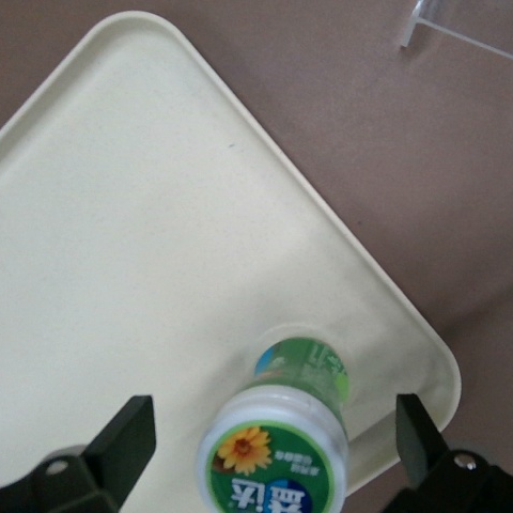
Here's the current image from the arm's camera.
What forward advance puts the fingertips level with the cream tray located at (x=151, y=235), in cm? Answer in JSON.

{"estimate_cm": 7.7}

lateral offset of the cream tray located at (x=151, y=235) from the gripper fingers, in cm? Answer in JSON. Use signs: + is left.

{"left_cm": 7.5}

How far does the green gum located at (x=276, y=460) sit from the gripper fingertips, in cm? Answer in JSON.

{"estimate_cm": 2.2}

